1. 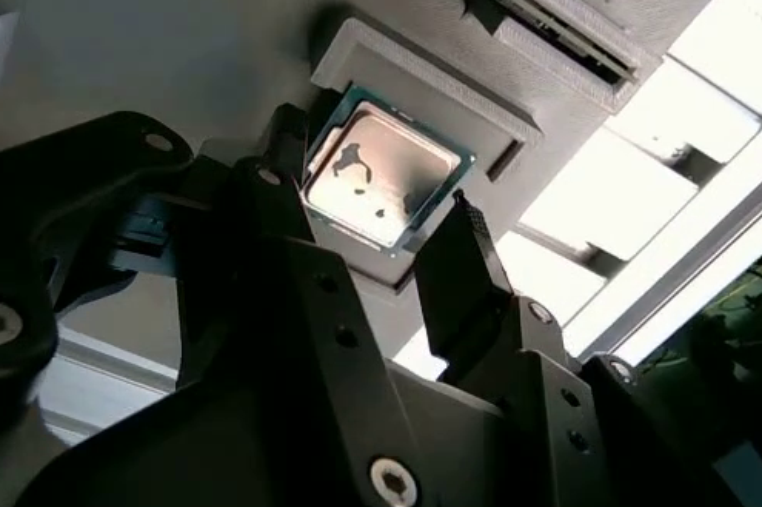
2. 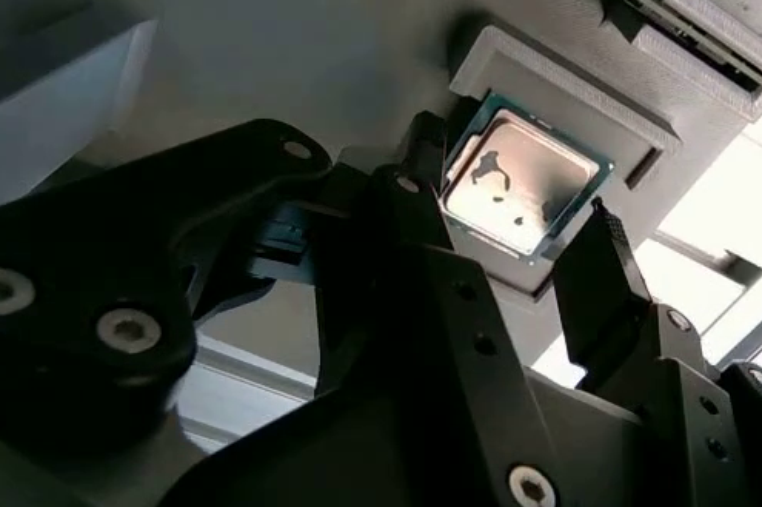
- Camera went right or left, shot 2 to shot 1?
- Right.
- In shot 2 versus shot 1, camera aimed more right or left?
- Left.
